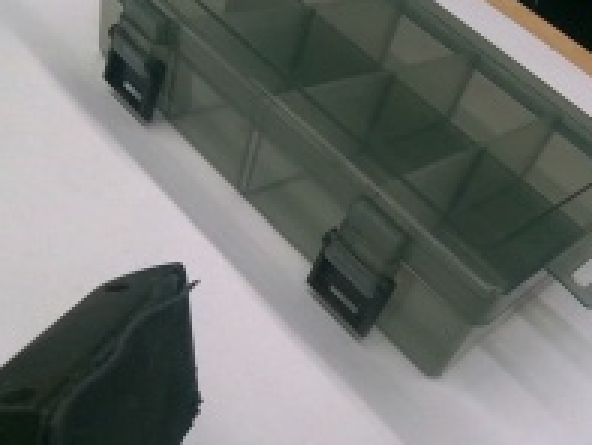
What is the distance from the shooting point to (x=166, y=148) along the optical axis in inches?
10.06

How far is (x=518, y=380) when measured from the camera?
0.695 feet

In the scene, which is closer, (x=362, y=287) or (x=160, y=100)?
(x=362, y=287)

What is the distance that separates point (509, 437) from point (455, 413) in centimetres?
1.9

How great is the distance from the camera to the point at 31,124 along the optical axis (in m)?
0.247

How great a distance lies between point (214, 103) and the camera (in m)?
0.236

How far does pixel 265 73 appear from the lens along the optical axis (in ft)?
0.730

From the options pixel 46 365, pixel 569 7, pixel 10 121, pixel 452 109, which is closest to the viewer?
pixel 46 365

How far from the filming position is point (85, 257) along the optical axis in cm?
20.8

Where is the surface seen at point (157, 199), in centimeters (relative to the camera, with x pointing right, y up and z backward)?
(-4.6, 0.7, -23.4)

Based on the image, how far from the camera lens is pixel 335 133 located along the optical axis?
208 millimetres

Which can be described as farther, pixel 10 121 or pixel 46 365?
pixel 10 121

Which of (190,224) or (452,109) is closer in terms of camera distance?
(190,224)

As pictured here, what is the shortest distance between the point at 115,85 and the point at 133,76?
0.011 metres

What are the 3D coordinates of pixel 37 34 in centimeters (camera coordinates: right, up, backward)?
(-10.2, 7.5, -28.7)

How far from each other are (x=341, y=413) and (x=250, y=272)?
57mm

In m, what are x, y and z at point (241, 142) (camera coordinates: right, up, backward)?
(-0.017, 0.027, -0.233)

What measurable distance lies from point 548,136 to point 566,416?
11.7cm

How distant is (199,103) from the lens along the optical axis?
0.797 ft

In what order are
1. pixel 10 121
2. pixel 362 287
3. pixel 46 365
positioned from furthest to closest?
pixel 10 121 → pixel 362 287 → pixel 46 365

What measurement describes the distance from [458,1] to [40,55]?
287 millimetres

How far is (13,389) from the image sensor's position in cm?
6.5

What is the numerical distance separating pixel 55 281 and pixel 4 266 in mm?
14
